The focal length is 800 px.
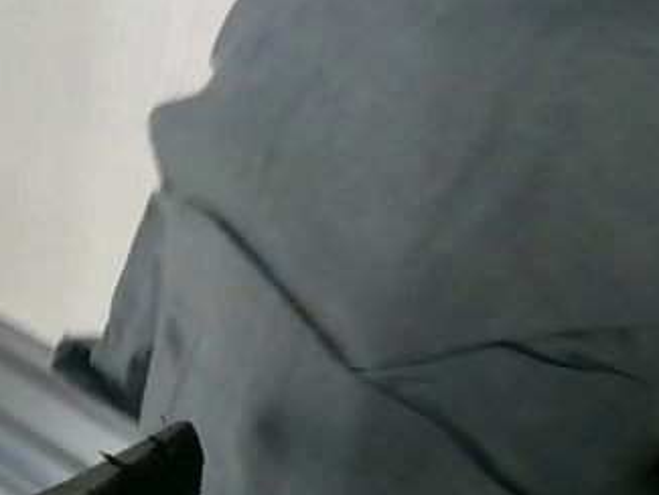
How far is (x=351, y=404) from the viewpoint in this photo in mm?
133

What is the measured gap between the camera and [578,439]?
12.0 cm

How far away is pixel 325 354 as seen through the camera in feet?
0.453

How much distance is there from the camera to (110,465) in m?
0.118

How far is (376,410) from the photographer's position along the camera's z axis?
131mm

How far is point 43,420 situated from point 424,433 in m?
0.282

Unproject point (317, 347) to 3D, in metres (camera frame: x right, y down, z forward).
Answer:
(-0.002, 0.018, 0.140)

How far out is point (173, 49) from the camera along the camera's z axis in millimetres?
302

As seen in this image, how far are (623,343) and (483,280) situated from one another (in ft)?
0.081

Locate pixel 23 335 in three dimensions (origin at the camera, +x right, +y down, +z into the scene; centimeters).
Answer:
(-13.3, 4.0, 37.0)

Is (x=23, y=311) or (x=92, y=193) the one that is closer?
(x=92, y=193)

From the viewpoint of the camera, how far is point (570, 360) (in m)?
0.122

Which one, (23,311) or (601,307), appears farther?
(23,311)

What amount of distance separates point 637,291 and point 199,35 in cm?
21.3

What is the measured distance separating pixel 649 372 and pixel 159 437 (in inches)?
3.19

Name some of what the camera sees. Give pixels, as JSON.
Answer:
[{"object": "shirt", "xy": [475, 299]}]

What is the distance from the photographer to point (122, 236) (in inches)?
12.89

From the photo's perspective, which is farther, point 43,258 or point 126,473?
point 43,258
